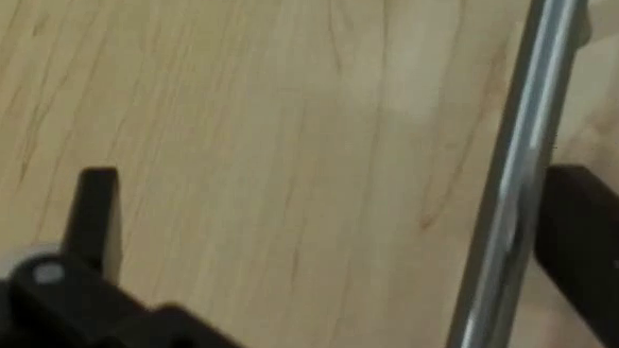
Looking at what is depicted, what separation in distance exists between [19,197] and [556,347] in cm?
18.0

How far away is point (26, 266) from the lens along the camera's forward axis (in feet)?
0.363

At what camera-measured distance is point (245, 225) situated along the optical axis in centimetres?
23.7

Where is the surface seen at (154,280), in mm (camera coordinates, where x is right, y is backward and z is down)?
(-49, -243, 34)

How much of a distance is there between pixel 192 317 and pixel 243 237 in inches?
5.48

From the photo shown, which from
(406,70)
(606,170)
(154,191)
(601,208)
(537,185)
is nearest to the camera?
(601,208)

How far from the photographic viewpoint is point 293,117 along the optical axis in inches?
9.47

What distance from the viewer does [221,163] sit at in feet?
0.804

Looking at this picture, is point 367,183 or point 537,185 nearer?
point 537,185

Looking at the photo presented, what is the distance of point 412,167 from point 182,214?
7.3 cm

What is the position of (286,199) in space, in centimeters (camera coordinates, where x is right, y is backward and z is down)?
(-0.7, -23.5, 0.8)

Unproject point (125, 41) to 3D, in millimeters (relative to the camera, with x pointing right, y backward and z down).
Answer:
(-66, -271, -47)

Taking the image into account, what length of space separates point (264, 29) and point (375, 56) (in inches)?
1.54

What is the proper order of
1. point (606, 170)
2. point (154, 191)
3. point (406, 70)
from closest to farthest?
point (606, 170), point (406, 70), point (154, 191)

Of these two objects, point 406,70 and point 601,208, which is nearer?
point 601,208

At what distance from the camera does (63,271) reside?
111 mm

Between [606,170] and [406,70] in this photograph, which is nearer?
[606,170]

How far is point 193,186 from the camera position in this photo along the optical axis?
0.246 m

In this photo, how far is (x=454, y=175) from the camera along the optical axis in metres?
0.219

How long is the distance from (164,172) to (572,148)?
0.397 feet

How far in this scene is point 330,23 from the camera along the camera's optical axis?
244 millimetres

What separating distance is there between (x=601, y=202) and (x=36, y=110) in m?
0.202

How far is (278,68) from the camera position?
9.70 inches
